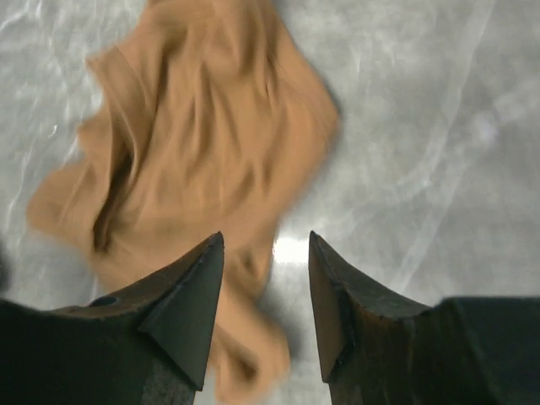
Query: Find which of pixel (326, 301) and pixel (23, 14) lies farther from the camera. Tell me briefly.
Result: Checking pixel (326, 301) against pixel (23, 14), the farther from the camera turns out to be pixel (23, 14).
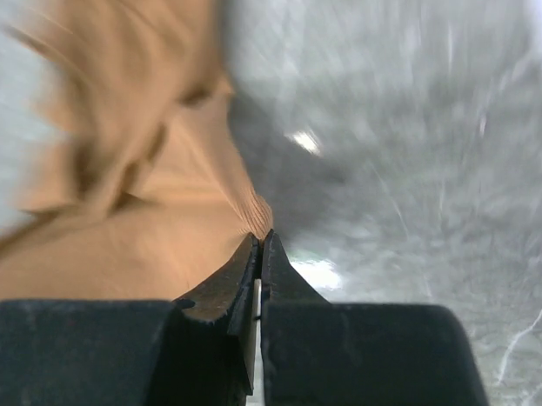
Query: Find which of pixel (326, 388) and pixel (139, 22) lies farther from the camera. Tell me briefly.
Result: Checking pixel (326, 388) against pixel (139, 22), the farther from the camera turns out to be pixel (139, 22).
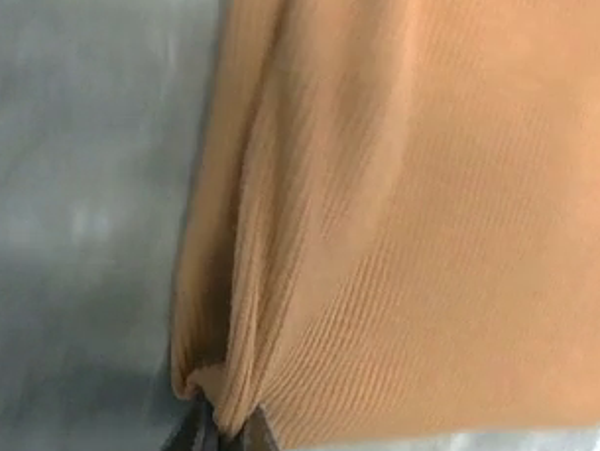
Query: Find which of pixel (553, 223) and pixel (124, 111) lies farther from the camera. Tell me briefly.
Result: Checking pixel (553, 223) against pixel (124, 111), the farther from the camera turns out to be pixel (553, 223).
